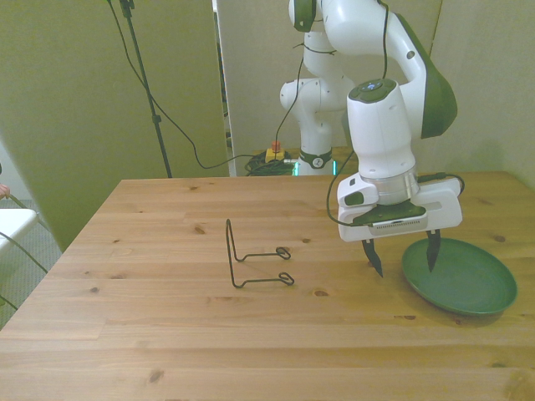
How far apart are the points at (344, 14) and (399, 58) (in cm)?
13.0
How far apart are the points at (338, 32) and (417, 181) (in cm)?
32.9
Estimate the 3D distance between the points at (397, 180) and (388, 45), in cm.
28.3
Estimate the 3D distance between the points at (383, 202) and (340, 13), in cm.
37.1
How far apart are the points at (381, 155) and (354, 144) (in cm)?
4.4
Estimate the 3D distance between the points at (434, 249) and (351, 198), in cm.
17.9
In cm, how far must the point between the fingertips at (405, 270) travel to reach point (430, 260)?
5.1
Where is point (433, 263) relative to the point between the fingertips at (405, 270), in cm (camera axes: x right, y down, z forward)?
3.5, -1.9, -3.3
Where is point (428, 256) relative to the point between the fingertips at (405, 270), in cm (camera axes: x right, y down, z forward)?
2.3, -3.3, -3.8
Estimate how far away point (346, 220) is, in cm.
56.6
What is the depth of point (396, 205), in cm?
51.9
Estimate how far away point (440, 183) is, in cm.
51.4
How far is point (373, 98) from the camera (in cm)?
45.0
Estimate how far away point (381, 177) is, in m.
0.490
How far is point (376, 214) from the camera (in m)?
0.552
